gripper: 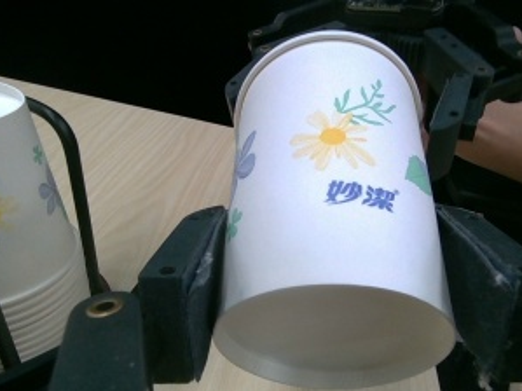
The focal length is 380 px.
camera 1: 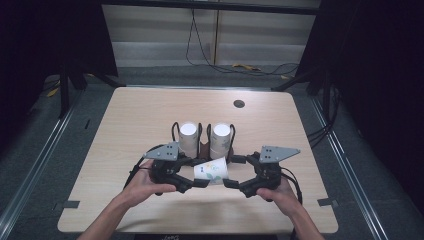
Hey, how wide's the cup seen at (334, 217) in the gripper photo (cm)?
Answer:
4.4 centimeters
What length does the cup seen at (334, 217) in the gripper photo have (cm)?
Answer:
8.8 centimeters
